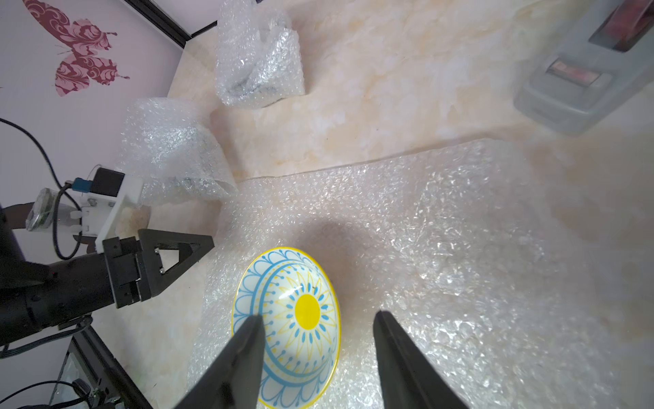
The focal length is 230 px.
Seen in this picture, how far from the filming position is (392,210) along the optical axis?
0.23m

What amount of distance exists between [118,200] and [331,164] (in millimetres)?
246

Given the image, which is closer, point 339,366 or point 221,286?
point 339,366

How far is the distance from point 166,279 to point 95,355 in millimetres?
422

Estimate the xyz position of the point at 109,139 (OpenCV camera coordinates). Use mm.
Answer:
(-523, -135, 569)

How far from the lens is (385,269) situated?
22.4 centimetres

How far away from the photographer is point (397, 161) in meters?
0.25

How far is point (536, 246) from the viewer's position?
6.78 inches

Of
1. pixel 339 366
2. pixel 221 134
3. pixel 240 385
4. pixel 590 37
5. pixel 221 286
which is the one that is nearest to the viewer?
pixel 240 385

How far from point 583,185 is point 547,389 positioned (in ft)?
0.44

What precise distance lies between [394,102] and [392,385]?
0.852 feet

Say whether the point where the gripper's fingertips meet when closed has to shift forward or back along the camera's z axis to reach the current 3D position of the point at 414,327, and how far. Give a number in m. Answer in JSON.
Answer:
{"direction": "forward", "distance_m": 0.104}

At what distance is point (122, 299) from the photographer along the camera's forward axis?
0.22m

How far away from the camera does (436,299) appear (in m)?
0.20

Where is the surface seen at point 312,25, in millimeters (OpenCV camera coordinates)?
(-11, -272, 387)

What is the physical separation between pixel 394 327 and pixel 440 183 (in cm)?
17.3

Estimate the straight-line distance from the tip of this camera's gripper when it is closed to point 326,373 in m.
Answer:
0.12

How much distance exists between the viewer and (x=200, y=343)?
0.33 m

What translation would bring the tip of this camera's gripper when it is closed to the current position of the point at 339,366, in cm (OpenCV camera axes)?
(1.9, 10.3, 12.9)

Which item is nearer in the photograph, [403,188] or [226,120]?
[403,188]

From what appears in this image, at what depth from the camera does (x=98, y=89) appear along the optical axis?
548 mm

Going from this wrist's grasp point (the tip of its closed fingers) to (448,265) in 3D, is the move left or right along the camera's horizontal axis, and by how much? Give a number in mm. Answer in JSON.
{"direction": "right", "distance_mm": 111}

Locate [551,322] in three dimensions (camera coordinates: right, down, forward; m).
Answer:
(0.161, 0.080, 0.158)

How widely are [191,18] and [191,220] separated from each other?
55.1 centimetres

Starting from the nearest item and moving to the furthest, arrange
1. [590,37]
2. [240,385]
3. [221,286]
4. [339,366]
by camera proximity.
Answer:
[240,385] < [590,37] < [339,366] < [221,286]

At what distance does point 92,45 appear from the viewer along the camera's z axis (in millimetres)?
534

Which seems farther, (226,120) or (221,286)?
(226,120)
